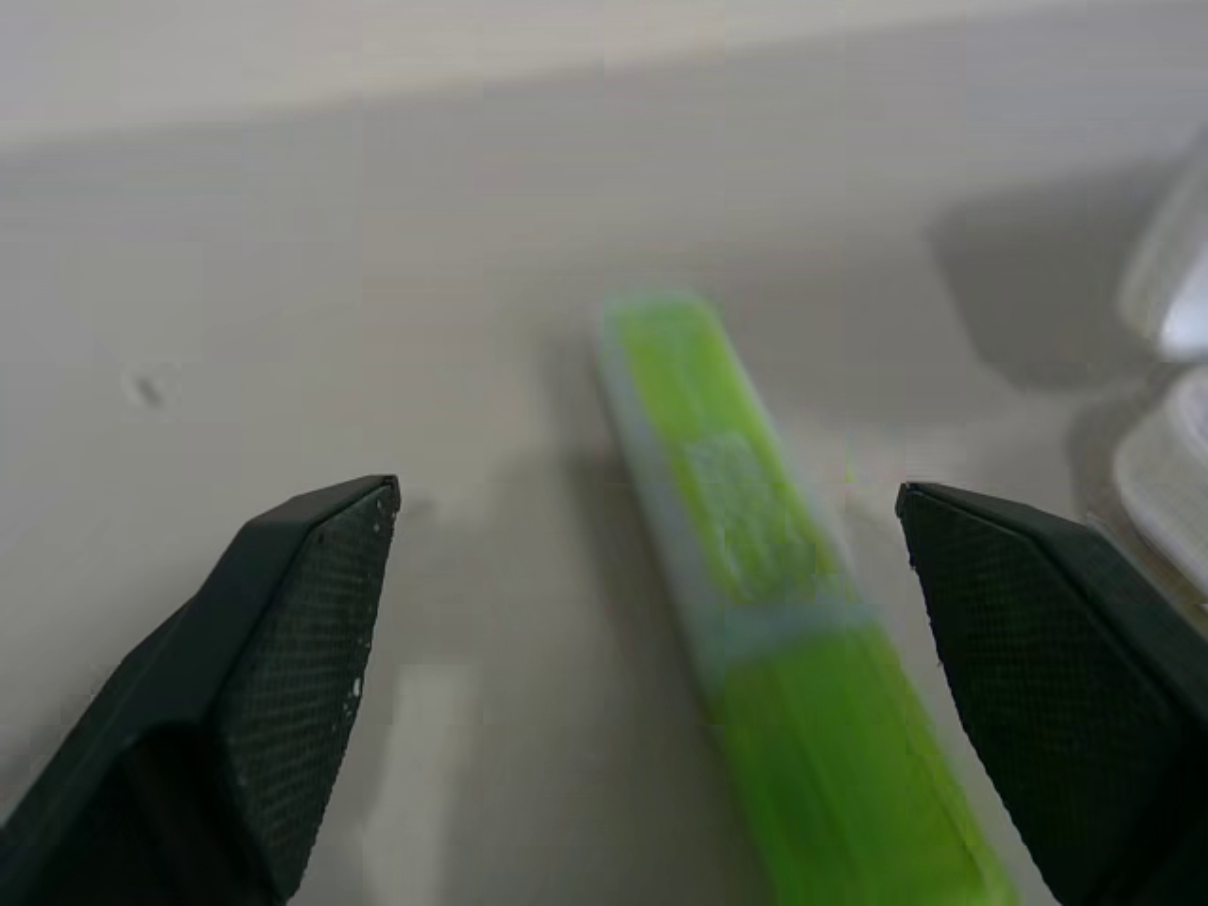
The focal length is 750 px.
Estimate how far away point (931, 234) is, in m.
0.177
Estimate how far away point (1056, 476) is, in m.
0.135
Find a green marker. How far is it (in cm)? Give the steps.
Pixel: (755, 623)
Edges: (696, 662), (853, 585)
Span in pixels = √((853 − 696)² + (662 − 585)²) = 175 px
Physical span ≈ 2.5 cm
Distance = focal length × physical span ÷ span in pixels = 750 × 2.5 ÷ 175 = 10.7 cm
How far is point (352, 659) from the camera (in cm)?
8.3
